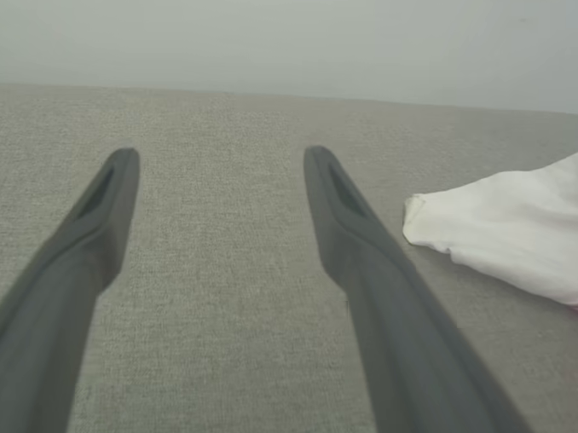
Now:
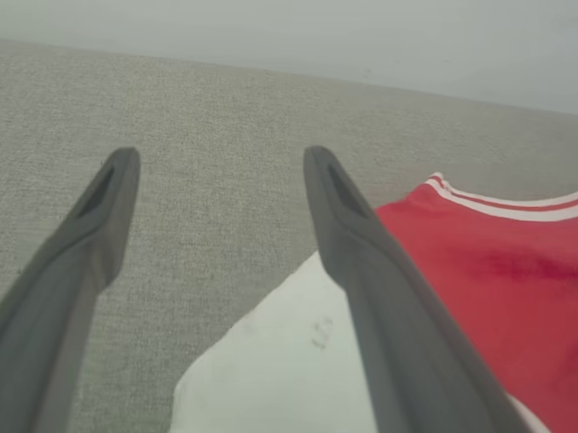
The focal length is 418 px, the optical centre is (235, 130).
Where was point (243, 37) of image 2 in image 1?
[206, 60]
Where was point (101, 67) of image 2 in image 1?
[64, 103]
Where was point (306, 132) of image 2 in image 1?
[263, 152]
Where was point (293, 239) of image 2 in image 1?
[250, 258]
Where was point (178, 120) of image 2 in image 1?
[139, 151]
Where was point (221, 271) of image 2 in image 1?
[180, 296]
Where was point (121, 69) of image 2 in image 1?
[83, 104]
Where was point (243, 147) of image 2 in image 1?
[202, 172]
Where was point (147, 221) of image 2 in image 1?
hidden
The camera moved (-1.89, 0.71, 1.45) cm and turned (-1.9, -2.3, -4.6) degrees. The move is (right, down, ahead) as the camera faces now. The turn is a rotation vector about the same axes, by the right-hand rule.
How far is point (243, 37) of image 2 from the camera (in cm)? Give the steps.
Match in image 1: (206, 60)
Lens distortion: small
Without the rotation = (206, 60) rotated by (1.9, 2.3, 4.6) degrees = (229, 44)
Parallax in x = 229 − 243 = -14 px
Pixels from centre = 229 − 235 = -6 px
Depth = (focal length × move right − pixels from centre × move ahead) ÷ parallax = (418 × (-1.89) − (-6) × 1.45) ÷ (-14) = (-790.02 − (-8.7)) ÷ (-14) = -781.32 ÷ (-14) = 55.8 cm
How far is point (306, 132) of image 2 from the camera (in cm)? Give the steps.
Match in image 1: (263, 152)
Lens distortion: small
Without the rotation = (263, 152) rotated by (1.9, 2.3, 4.6) degrees = (279, 141)
Parallax in x = 279 − 306 = -27 px
Pixels from centre = 279 − 235 = 44 px
Depth = (focal length × move right − pixels from centre × move ahead) ÷ parallax = (418 × (-1.89) − 44 × 1.45) ÷ (-27) = (-790.02 − 63.8) ÷ (-27) = -853.82 ÷ (-27) = 31.6 cm
